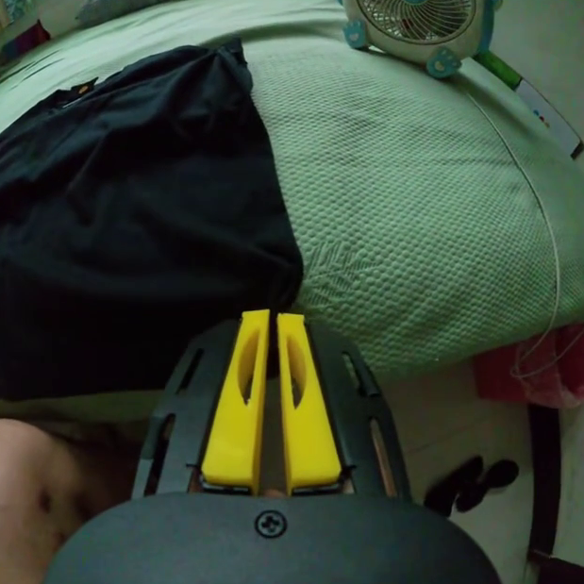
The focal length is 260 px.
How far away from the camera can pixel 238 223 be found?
19.8 cm

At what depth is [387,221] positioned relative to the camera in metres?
0.227

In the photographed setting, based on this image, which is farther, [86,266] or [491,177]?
[491,177]

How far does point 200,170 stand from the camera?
213 millimetres

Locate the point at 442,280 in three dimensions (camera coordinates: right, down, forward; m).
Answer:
(0.136, -0.013, 0.219)

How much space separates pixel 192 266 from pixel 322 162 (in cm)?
15.0

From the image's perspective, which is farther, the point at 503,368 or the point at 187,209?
the point at 503,368

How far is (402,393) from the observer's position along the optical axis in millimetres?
668

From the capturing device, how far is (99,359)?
0.585 feet

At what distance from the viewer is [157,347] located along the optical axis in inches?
7.31

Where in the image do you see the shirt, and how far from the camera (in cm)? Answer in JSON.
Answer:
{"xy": [99, 224], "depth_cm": 19.3}

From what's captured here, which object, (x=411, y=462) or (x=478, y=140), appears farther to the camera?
(x=411, y=462)

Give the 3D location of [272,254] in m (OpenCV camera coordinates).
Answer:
(-0.014, -0.028, 0.194)

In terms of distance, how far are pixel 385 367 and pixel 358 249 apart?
4.08 inches

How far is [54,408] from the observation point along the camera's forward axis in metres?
0.194

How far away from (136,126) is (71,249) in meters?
0.131

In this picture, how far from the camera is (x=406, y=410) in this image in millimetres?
652

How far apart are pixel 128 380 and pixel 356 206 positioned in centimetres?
24.6
